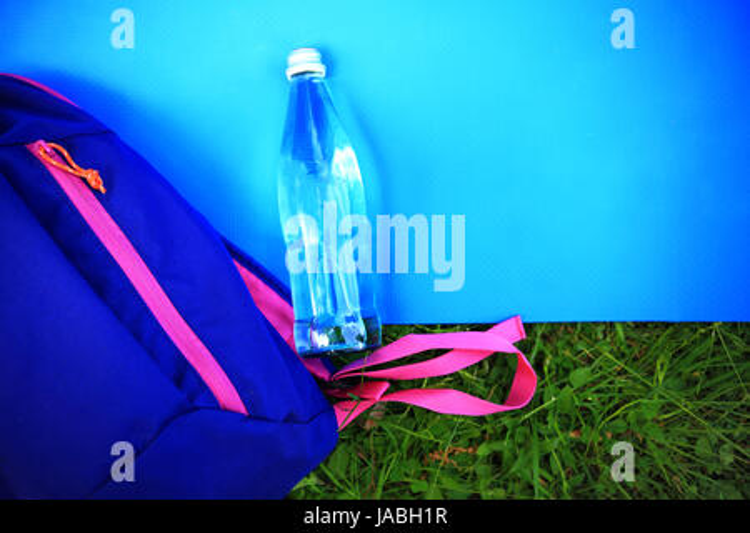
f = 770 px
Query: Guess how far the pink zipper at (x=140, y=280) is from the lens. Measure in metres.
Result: 0.500
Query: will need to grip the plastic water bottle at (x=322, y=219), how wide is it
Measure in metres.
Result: 0.064
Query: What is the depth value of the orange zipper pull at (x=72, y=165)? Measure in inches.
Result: 19.7
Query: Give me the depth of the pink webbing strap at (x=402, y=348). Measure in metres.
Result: 0.585
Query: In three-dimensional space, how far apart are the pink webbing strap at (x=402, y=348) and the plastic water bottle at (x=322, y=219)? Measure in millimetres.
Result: 116
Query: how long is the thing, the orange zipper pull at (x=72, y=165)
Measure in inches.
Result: 2.0
